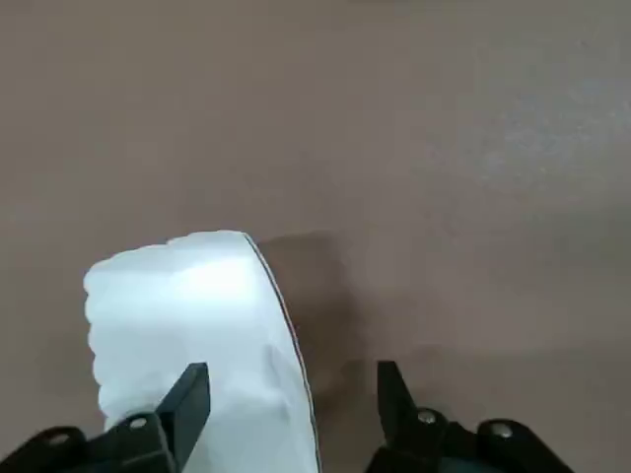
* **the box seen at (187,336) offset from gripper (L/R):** Left by 4.2 cm
